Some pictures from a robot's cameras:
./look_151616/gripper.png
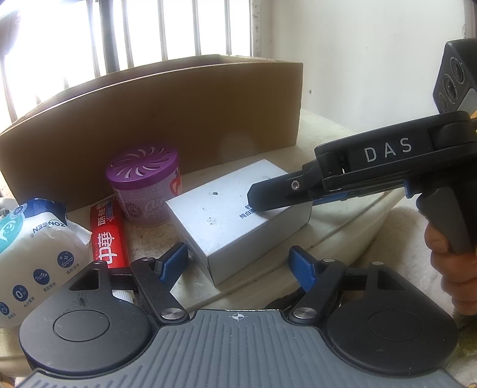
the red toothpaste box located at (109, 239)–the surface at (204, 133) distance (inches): 5
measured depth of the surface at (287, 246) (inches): 6
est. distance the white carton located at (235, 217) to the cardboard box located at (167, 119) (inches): 5
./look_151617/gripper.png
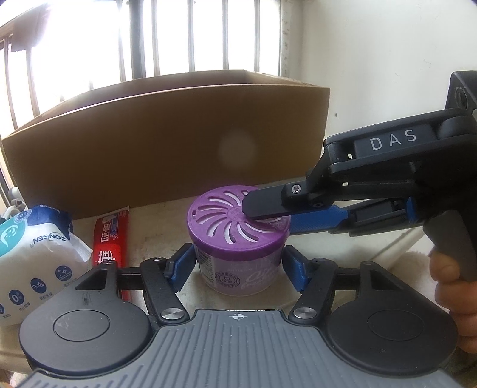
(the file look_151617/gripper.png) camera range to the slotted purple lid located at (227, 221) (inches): 5
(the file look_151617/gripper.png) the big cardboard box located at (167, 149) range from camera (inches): 9
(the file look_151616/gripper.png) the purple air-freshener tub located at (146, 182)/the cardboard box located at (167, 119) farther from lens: cardboard box
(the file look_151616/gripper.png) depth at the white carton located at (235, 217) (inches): 5
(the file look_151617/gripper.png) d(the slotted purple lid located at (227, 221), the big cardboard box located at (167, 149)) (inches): 6
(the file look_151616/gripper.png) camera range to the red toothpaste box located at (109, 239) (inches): 6
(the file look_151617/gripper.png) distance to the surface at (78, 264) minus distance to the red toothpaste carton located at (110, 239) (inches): -2
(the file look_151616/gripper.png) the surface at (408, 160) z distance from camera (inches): 3
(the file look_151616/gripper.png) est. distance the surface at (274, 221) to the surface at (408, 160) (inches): 3
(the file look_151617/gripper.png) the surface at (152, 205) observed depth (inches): 10
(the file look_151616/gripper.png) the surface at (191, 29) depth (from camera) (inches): 22
